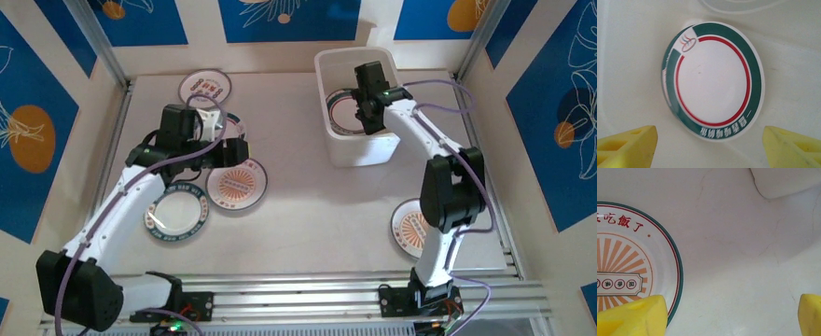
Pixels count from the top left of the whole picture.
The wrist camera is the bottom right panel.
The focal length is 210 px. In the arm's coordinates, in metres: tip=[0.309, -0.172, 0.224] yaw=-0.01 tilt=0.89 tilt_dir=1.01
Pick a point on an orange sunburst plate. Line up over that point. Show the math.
Orange sunburst plate: pixel (603, 270)
Spot straight below the gripper: (642, 294)
Offset right in the picture ≈ -0.045 m
Offset up in the picture ≈ 0.029 m
Picture right, in the arm's axes = (cos(yaw), sin(yaw)) = (cos(-0.01), sin(-0.01)) = (1.000, -0.010)
Picture up, in the arm's axes = (-sin(yaw), cos(yaw)) = (0.010, 1.000)
Move = offset right × picture right + offset up × picture up = -0.045 × (1.000, -0.010) + 0.029 × (0.010, 1.000) = (-0.045, 0.029) m
Target = tip + move = (0.309, -0.172) + (-0.045, 0.029) = (0.264, -0.143) m
Distance to move = √((-0.045)² + 0.029²) = 0.054 m
Lined up to begin with (within 0.02 m)? 0.054 ≥ 0.02, so no
